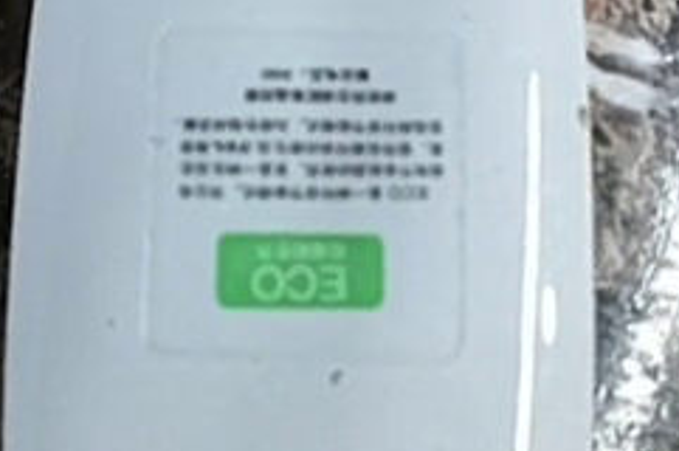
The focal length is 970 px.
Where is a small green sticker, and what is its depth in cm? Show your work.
Location: (263, 269)
Edge pixels: (218, 272), (384, 272)
Size in pixels = 384 − 218 = 166 px
Actual size ≈ 1.5 cm
Depth = focal length × actual size ÷ size in pixels = 970 × 1.5 ÷ 166 = 8.8 cm
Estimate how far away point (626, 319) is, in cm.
10.6
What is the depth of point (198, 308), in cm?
8.6
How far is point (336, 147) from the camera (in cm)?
9.0
